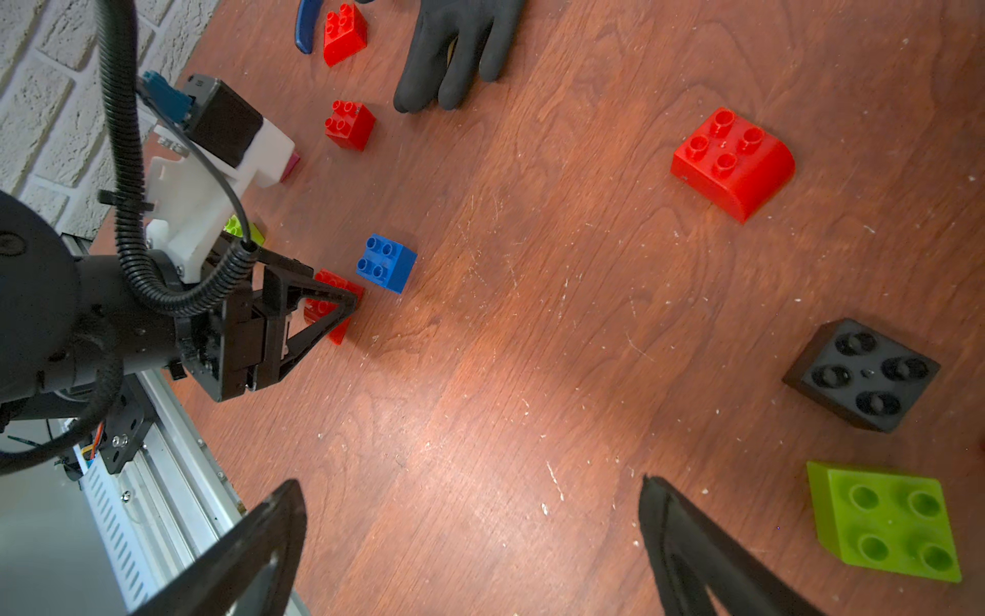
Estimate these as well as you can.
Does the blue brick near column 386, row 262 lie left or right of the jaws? left
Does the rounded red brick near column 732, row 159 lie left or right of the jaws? right
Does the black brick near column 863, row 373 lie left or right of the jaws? right
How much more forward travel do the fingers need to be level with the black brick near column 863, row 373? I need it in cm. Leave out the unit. 5.2
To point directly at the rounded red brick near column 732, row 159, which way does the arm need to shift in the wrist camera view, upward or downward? up
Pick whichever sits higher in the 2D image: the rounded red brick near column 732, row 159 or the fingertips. the rounded red brick near column 732, row 159
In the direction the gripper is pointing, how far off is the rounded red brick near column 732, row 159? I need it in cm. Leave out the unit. 12.3
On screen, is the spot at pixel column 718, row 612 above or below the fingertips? below
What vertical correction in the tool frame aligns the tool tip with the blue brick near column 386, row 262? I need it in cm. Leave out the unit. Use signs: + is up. 0.1
